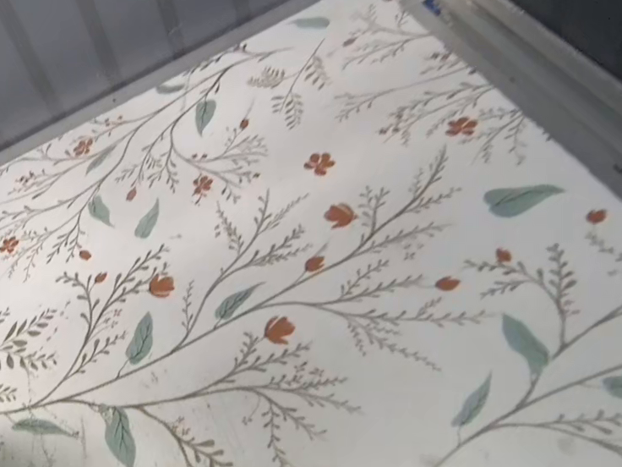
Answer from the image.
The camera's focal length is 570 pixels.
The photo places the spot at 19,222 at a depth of 376 mm.
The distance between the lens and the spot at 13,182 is 400 mm.
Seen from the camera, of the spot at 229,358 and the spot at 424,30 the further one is the spot at 424,30.
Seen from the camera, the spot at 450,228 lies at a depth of 339 mm.
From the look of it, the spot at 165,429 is 281 mm from the camera.
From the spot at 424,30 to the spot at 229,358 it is 242 mm.
